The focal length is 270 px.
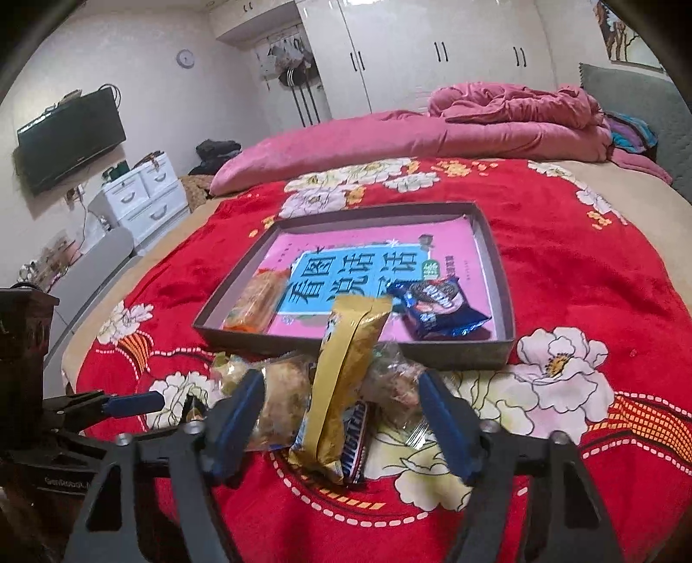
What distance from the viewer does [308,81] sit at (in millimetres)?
2350

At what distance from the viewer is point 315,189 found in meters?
0.503

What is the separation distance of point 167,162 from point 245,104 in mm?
1747

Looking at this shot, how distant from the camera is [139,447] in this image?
6.0 cm

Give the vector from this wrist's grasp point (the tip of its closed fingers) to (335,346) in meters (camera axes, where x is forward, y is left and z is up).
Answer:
(0.011, 0.005, 0.014)

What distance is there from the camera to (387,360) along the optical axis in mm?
160

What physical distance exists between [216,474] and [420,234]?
1.072 ft

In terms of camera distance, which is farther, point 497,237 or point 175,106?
point 175,106

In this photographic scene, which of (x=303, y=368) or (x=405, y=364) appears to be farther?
(x=303, y=368)

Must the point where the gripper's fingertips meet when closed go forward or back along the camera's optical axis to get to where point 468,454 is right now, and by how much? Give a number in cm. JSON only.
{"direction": "back", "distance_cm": 6.6}

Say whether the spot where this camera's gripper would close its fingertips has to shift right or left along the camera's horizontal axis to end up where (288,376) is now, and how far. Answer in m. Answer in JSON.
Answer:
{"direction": "left", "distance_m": 0.038}

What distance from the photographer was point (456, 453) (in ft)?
0.227

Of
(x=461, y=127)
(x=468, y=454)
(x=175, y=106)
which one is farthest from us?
(x=175, y=106)

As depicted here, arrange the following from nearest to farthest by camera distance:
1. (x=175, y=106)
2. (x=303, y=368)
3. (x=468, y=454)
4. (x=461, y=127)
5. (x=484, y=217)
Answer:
(x=468, y=454), (x=303, y=368), (x=484, y=217), (x=461, y=127), (x=175, y=106)

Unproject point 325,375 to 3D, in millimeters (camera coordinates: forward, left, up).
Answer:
(135, 9, -37)

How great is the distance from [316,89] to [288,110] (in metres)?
0.468

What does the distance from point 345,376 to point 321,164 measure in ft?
2.129

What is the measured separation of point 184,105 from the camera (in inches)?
61.16

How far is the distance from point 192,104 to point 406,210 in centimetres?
260.4

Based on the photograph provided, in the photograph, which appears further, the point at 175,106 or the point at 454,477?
the point at 175,106

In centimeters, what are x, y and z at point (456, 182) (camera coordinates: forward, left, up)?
(37.7, -18.6, 20.0)

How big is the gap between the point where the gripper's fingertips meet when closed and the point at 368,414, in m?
0.055

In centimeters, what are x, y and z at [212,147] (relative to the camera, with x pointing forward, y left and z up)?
(179.8, 112.3, 134.6)

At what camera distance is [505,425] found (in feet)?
0.436

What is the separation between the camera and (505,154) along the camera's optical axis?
543 mm

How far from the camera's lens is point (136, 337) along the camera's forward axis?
0.306 m

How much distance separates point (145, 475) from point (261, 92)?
12.490 feet
